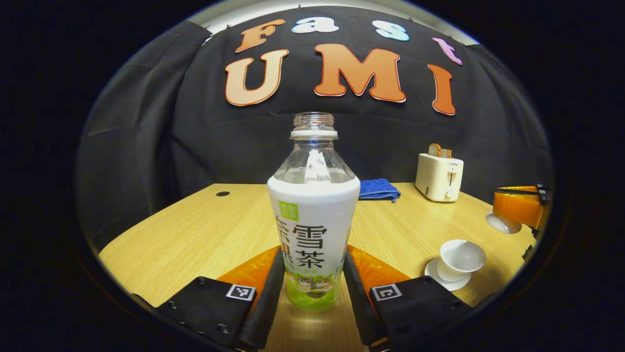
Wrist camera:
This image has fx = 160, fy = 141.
The distance between the lens and point (295, 161) is 9 centimeters.
Of the desk at (193, 231) and point (351, 87), the one with the larger depth is point (351, 87).
A string stretched from point (238, 92) to the desk at (193, 231) would measure 61 centimeters.
Point (256, 124) is at a depth of 56 centimeters.
The z-distance from the camera to point (350, 192) is 8 centimeters.
From the lens, point (238, 92) is about 54 centimeters away.
